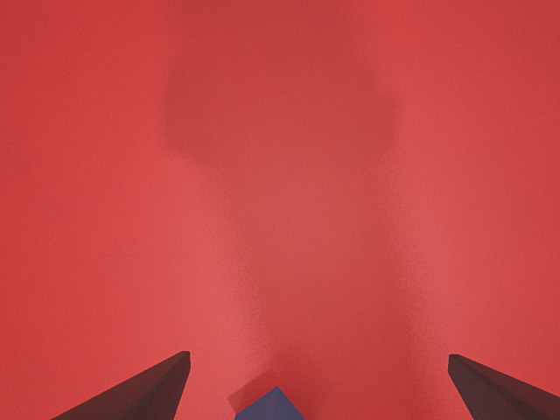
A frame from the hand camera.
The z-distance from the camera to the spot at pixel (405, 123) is 219 mm.
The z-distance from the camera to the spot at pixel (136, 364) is 255 mm.
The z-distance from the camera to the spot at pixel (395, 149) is 222 mm.
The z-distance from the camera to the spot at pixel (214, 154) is 229 mm.
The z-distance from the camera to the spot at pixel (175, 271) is 243 mm.
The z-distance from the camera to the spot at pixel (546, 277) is 227 mm.
